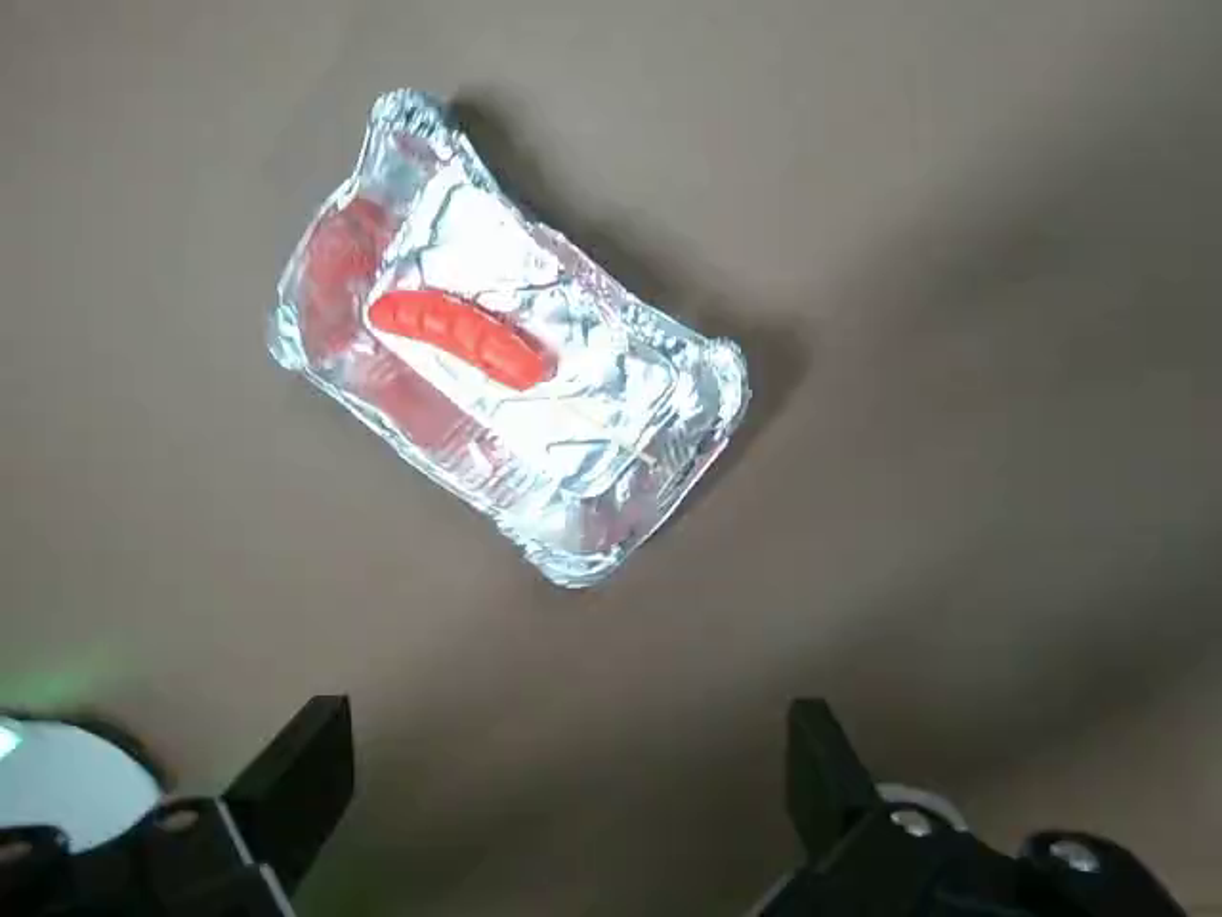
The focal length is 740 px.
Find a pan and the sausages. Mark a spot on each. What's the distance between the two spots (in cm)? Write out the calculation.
Pan: at (631, 409), depth ≈ 39.6 cm
Sausages: at (455, 339), depth ≈ 40.0 cm
Gap across the image ≈ 10.2 cm
Depth gap = 40.0 - 39.6 = 0.4 cm
Straight-line distance = √(gap across the image² + depth gap²) = √(10.2² + 0.4²) = 10.2 cm
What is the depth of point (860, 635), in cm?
43.2
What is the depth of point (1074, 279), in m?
0.352
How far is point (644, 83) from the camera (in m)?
0.355
